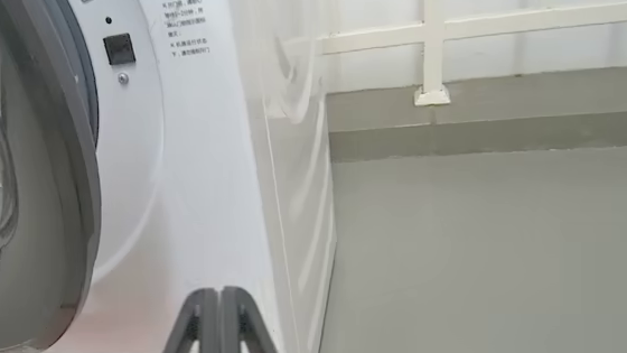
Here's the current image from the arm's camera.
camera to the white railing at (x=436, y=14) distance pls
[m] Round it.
1.34 m
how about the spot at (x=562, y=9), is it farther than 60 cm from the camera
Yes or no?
yes
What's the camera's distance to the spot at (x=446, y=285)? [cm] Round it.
90 cm
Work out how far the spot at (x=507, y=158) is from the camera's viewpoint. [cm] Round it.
125 cm
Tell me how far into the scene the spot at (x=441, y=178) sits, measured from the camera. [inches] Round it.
47 in
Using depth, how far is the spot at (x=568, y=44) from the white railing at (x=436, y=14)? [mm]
354 mm
